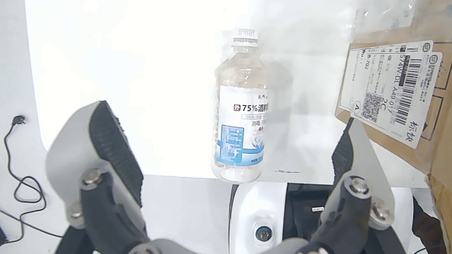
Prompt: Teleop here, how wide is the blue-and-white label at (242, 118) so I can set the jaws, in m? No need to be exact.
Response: About 0.05 m across.

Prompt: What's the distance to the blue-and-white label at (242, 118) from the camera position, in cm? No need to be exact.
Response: I'd estimate 25 cm.

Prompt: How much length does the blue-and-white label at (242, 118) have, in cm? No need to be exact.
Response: Around 9 cm, longest side.

